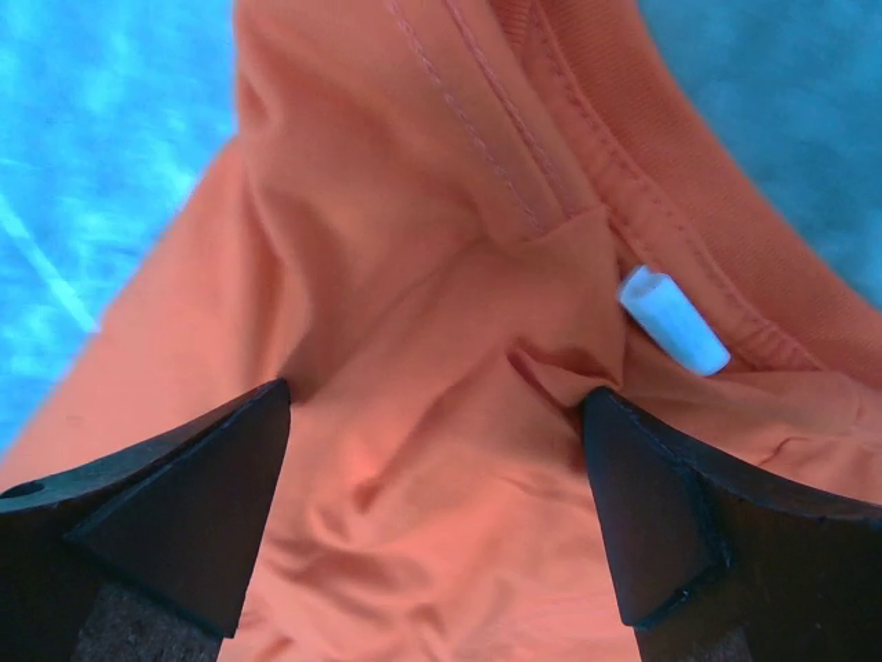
1. x, y, z in meters of the white tag relative to the camera (x right, y down, z forward)?
(0.045, -0.006, 0.121)
